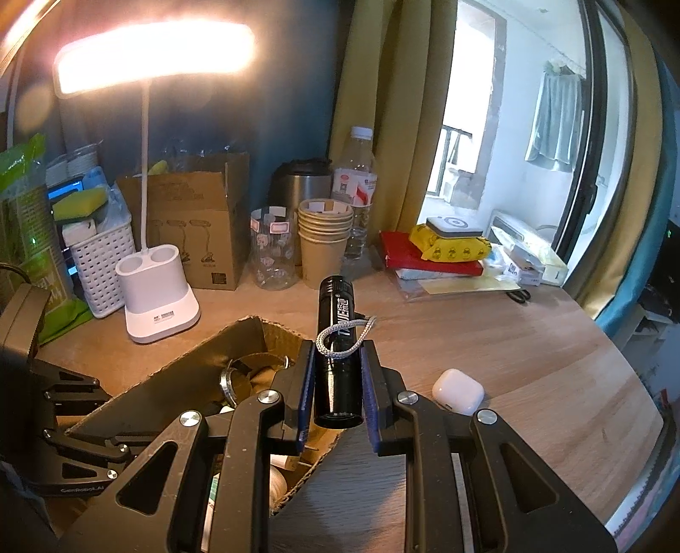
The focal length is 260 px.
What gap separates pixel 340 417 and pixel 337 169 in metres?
0.357

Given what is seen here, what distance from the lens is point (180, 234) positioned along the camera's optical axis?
298 millimetres

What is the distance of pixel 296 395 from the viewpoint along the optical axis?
81 mm

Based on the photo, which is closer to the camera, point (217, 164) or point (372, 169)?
point (217, 164)

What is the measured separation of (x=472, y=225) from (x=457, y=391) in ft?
0.961

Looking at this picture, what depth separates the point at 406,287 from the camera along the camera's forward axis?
39.7 cm

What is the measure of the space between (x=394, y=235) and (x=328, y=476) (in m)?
0.401

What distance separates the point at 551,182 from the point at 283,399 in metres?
2.570

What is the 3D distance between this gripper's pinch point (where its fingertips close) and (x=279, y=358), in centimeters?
12.1

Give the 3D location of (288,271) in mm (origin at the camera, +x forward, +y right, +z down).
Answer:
(357, -66, -9)

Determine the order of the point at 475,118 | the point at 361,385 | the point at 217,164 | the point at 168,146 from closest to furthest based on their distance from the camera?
the point at 361,385, the point at 217,164, the point at 168,146, the point at 475,118

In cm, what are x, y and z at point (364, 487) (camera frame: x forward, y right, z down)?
(15.7, 2.3, 16.4)

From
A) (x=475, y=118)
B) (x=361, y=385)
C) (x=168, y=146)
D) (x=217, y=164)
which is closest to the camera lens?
(x=361, y=385)

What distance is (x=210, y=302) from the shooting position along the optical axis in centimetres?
32.6

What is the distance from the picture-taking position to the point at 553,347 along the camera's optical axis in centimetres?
29.0

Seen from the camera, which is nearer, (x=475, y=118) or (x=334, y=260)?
(x=334, y=260)

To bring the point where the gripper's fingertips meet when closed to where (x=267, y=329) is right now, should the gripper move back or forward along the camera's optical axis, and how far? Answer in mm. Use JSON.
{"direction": "forward", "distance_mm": 95}

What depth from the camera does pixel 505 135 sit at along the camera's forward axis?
1.669 meters

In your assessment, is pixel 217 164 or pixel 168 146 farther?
pixel 168 146

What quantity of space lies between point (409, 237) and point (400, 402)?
0.402 meters

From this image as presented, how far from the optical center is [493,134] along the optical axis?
169.0 cm

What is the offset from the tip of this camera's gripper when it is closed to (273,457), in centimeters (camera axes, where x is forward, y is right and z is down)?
(0.5, -4.1, 7.6)

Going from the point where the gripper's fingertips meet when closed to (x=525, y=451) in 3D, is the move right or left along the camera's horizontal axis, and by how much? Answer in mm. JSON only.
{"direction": "right", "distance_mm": 51}

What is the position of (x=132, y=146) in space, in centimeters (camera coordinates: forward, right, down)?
(27.6, -31.8, -20.6)

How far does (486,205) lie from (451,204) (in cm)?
37.0

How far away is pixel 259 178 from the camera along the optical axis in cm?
37.9

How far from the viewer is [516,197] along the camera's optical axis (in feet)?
6.495
